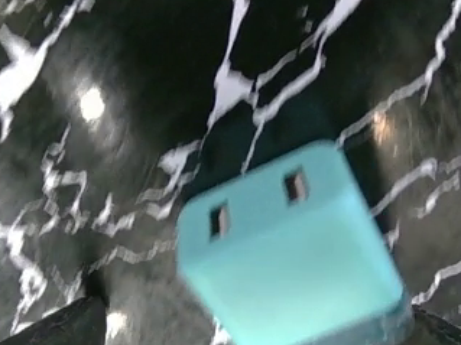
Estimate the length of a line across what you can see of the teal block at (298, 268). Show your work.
Actual span ≈ 4.0 cm
Edges: (207, 311), (378, 231)
Apparent span = sqrt((378 - 207)^2 + (311 - 231)^2) = 189 px
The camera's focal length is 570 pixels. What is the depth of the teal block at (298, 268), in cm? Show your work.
Distance from the camera = focal length * actual span / apparent span = 570 * 4.0 / 189 = 12.1 cm
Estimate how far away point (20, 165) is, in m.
0.121
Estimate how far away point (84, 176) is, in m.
0.125
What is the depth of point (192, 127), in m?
0.120
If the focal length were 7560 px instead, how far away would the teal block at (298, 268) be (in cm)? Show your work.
Distance from the camera = focal length * actual span / apparent span = 7560 * 4.0 / 189 = 160.0 cm
